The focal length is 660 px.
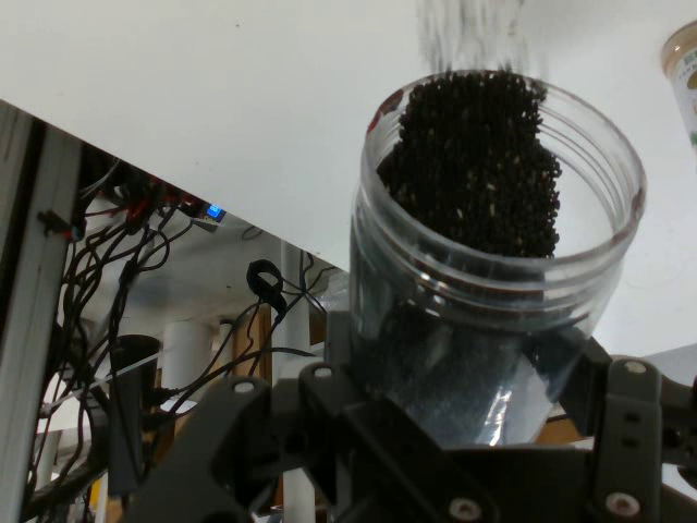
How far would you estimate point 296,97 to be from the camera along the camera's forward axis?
0.36m

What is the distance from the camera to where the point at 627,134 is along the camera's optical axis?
0.41 m

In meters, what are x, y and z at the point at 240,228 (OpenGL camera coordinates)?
(-0.247, 0.074, -1.492)

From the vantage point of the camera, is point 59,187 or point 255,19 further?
point 59,187

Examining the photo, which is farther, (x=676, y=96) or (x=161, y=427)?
(x=161, y=427)

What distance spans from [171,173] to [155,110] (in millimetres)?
57

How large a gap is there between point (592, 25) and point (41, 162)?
0.53 m

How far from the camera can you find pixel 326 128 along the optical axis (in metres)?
0.38

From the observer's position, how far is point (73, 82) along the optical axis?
13.34 inches

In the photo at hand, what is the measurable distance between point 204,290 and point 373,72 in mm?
1499

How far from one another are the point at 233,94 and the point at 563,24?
0.17 m

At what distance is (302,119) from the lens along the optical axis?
374 millimetres

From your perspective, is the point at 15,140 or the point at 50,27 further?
the point at 15,140

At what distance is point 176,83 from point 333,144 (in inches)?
3.84

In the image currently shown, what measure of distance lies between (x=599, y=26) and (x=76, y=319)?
1.903ft

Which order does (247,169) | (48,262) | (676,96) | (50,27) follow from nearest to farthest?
(50,27), (676,96), (247,169), (48,262)

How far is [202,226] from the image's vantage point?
843 mm

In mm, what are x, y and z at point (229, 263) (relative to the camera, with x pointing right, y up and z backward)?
(-300, -6, -1645)

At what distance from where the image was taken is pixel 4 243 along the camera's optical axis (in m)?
0.59

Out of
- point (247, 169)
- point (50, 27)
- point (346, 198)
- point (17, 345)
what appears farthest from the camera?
point (17, 345)

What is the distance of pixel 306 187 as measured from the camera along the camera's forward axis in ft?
1.42

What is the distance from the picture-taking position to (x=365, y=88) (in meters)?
0.35

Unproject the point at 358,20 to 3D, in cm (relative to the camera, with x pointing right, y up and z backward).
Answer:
(0.5, 11.5, -31.5)
